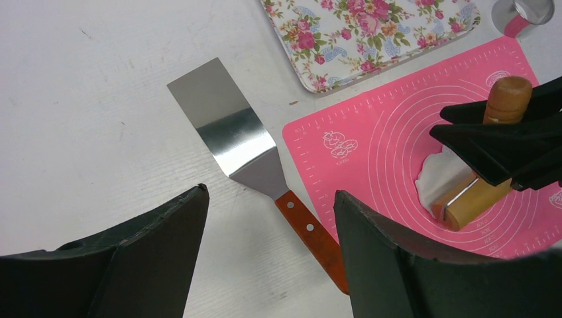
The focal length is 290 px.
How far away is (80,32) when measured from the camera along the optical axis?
329 millimetres

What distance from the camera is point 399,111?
15.16 inches

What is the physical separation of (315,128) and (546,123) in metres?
0.22

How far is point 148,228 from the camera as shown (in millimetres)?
90

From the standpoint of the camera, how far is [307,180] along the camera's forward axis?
13.87 inches

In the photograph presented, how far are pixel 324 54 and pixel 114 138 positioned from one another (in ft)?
0.90

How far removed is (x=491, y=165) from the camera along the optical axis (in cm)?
27.0

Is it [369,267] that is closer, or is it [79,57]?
[369,267]

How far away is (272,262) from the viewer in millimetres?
333

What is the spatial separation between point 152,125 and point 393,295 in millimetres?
321

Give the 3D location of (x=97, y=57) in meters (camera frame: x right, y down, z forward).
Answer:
(-0.211, -0.122, 0.328)

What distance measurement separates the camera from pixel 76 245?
0.254 ft

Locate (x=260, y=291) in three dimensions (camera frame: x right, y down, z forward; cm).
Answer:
(-2.2, 14.7, 32.7)

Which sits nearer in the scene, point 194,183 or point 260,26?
point 194,183

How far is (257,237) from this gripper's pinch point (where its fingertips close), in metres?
0.20

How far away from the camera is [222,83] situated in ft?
1.15

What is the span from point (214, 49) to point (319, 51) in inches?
5.30

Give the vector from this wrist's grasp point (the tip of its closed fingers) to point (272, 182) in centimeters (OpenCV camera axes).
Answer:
(-0.4, 0.7, 19.2)

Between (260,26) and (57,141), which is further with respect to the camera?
(260,26)

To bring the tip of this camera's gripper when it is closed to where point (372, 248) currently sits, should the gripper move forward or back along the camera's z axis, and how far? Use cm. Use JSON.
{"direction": "back", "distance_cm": 6.1}

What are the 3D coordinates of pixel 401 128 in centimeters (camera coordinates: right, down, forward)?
(16.4, -4.5, 38.2)

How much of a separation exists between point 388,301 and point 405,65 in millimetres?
392

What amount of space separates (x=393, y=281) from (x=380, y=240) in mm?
13

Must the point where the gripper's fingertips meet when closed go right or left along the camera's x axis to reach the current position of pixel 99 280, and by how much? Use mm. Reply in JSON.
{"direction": "left", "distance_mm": 35}

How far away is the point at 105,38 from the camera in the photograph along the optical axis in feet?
1.09

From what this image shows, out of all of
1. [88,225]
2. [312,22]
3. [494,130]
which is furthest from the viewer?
[312,22]

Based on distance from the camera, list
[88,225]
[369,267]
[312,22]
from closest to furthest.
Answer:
[369,267], [88,225], [312,22]
